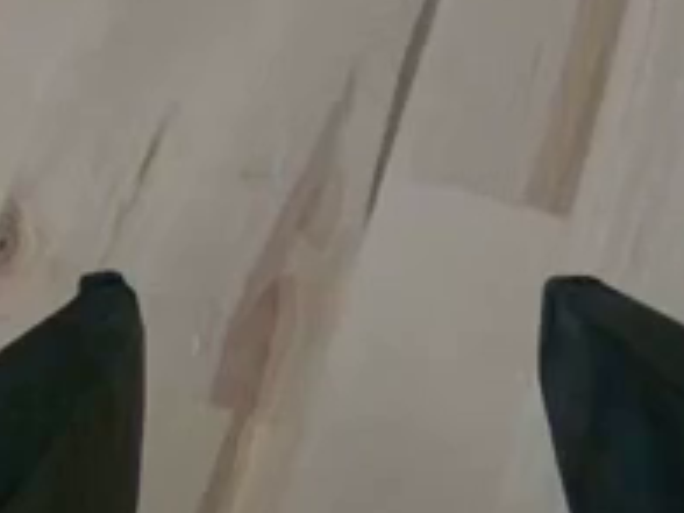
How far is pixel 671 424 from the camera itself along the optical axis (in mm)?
83

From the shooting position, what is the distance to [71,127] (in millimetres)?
277

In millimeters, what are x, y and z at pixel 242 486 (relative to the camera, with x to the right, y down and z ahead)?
(-23, 50, 255)

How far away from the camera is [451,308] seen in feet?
0.851

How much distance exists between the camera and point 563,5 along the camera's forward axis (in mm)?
273

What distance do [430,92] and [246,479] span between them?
0.325 feet

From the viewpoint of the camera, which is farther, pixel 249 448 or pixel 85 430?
pixel 249 448

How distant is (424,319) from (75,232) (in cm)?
8.6

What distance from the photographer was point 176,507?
0.254 meters

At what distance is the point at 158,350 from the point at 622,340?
7.18 inches

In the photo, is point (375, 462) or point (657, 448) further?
point (375, 462)

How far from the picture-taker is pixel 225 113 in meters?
0.275

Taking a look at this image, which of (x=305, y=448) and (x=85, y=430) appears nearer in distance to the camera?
(x=85, y=430)

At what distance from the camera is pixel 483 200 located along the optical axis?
264mm

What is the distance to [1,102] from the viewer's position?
28.1 centimetres

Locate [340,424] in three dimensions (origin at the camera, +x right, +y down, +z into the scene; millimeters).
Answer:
(-1, 36, 256)

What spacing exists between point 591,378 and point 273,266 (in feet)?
0.566

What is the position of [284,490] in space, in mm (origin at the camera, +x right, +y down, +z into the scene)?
(-13, 50, 254)

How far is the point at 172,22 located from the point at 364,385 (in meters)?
0.103

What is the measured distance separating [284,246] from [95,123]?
0.189 feet

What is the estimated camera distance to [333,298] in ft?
0.860
